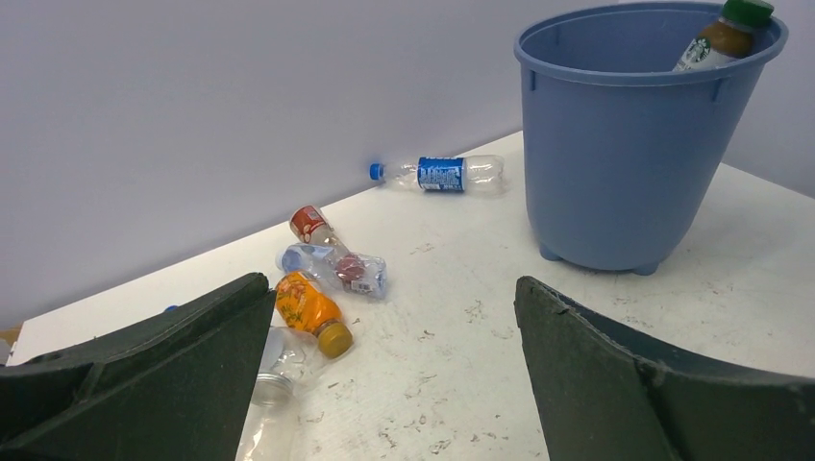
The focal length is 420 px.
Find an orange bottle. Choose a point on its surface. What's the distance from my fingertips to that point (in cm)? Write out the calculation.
Where the fingertips would meet: pixel (390, 283), depth ≈ 14.9 cm
Orange bottle: pixel (307, 307), depth ≈ 50.6 cm
Forward = object depth - fingertip depth = 50.6 - 14.9 = 35.7 cm
Right of the fingertips ≈ -11.4 cm
Down from the fingertips ≈ 7.1 cm
Total distance = sqrt(forward^2 + right^2 + down^2) = sqrt(35.7^2 + (-11.4)^2 + 7.1^2) = 38.1 cm
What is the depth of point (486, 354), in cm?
47.5
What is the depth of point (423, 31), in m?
0.68
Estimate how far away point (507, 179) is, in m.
0.74
